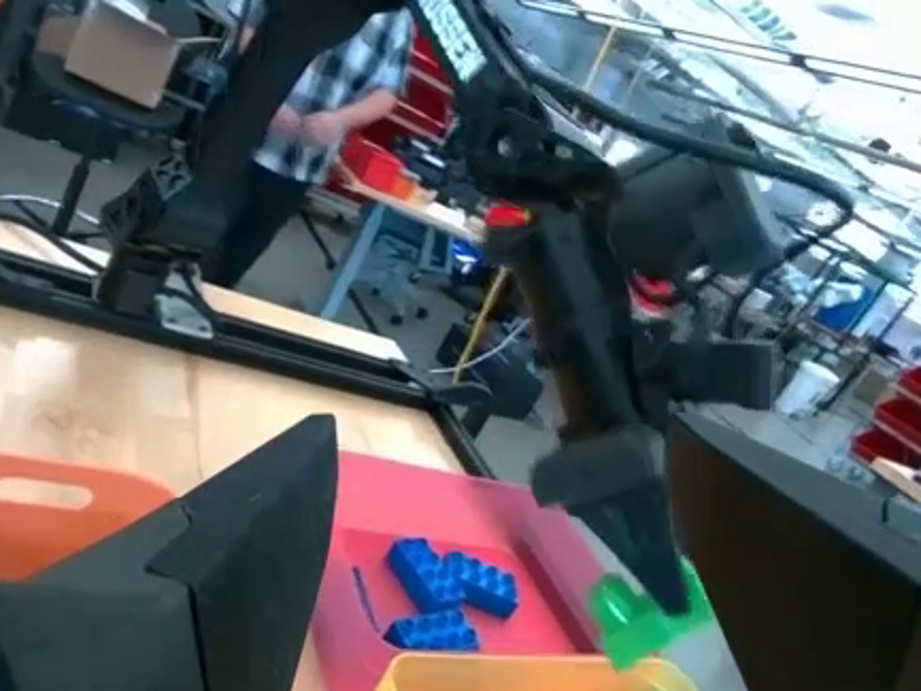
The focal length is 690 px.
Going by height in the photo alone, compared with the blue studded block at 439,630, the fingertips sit higher.
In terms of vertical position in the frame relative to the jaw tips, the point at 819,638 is further down.
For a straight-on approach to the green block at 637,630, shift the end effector 3.5 in right and 8.2 in down.
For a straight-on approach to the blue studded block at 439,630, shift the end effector 0.3 in left and 12.2 in down.
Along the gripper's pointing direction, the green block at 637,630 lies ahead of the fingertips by 6.7 in.
